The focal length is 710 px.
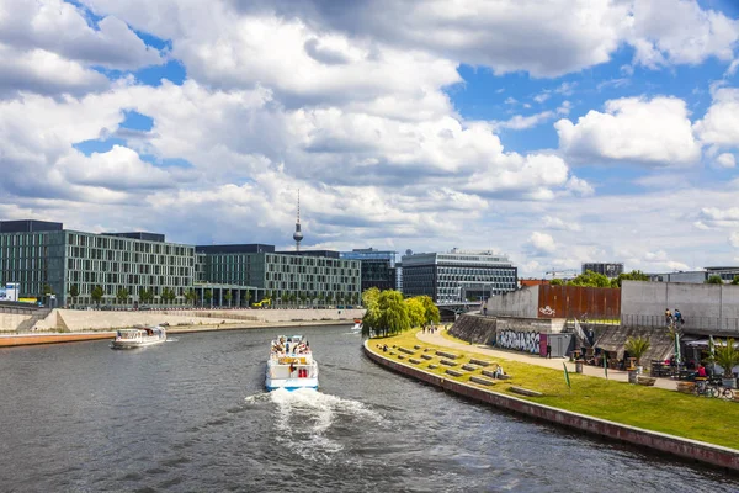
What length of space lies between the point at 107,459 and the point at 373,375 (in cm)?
4103

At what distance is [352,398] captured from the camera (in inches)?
2414

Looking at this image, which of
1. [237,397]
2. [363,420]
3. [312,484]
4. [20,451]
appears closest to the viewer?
[312,484]

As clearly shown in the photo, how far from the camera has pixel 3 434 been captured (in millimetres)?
47875

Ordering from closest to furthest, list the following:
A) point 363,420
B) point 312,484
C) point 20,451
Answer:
1. point 312,484
2. point 20,451
3. point 363,420

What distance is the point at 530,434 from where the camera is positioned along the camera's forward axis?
47.1 metres

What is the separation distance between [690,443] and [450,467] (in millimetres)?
13369

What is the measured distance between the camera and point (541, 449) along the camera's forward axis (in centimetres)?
4312

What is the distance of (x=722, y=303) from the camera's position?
209 feet

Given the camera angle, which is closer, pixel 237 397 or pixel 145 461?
pixel 145 461

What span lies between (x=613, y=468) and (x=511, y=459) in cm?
562

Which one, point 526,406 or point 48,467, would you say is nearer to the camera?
point 48,467

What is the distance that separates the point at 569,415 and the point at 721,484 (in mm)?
13415

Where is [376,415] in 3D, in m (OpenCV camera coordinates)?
(0.51, 12.72, 53.22)

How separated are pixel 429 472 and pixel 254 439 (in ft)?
42.7

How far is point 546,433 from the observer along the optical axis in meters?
47.4

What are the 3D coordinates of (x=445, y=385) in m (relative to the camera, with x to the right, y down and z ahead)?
(7.16, 13.10, 67.00)

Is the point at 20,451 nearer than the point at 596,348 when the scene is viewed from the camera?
Yes

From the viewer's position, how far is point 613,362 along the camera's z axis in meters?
65.4

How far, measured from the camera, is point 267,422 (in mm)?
51062

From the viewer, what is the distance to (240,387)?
69000mm

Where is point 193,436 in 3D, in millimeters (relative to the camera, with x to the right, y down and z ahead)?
(-11584, 12559, 46781)

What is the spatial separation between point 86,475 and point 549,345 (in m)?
51.7
